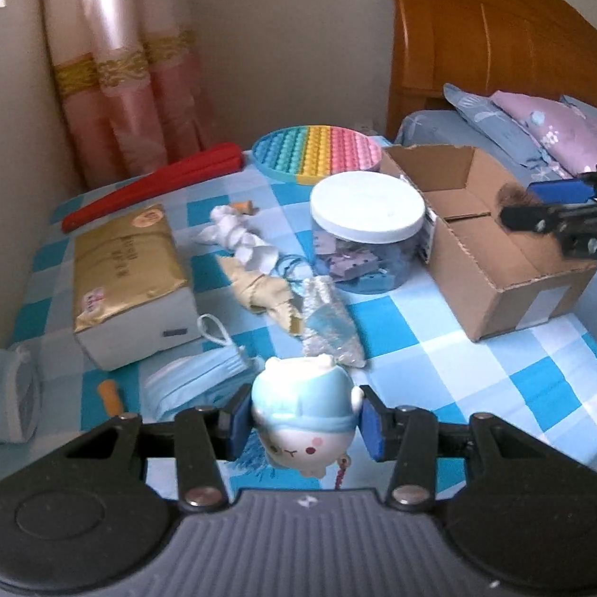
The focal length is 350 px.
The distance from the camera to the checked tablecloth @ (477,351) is 259 millimeters.
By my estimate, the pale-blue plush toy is 117 millimeters from the camera.
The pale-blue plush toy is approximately 40 millimeters in width.
